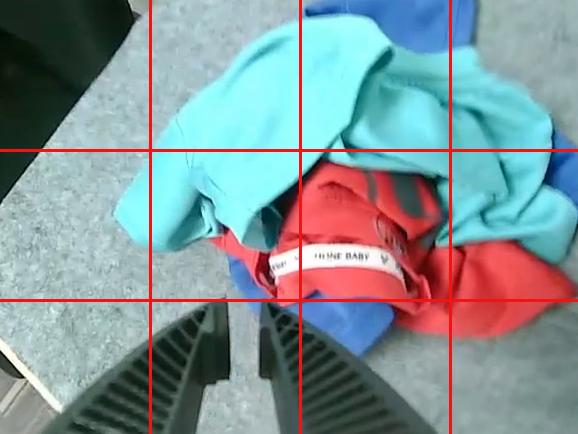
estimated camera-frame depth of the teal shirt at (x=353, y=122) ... 0.246 m
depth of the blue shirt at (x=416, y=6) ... 0.380 m
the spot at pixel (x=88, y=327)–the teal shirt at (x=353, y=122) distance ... 0.249 m
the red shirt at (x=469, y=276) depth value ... 0.294 m
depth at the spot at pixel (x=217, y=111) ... 0.269 m
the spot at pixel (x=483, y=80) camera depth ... 0.290 m
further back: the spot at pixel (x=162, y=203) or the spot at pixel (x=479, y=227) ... the spot at pixel (x=162, y=203)
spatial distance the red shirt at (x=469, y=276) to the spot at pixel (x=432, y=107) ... 0.097 m
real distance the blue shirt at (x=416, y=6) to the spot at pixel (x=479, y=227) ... 0.183 m
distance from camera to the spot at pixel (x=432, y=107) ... 0.264 m
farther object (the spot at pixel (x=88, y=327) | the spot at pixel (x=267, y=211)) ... the spot at pixel (x=88, y=327)
